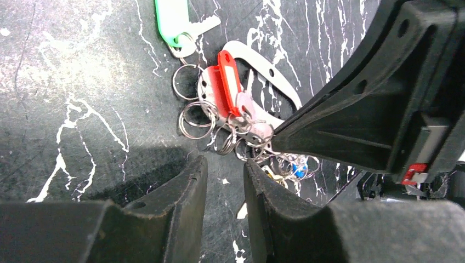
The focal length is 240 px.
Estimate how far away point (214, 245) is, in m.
0.182
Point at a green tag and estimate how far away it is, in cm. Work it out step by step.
Pixel: (171, 20)
Edge pixels: (157, 23), (188, 23)
Span in the image = 188 - 157 = 31 px
Real span ~ 2.0 cm
Depth = focal length * real span / span in the image = 240 * 2.0 / 31 = 15.5 cm
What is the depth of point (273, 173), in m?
0.227
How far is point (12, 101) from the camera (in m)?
0.102
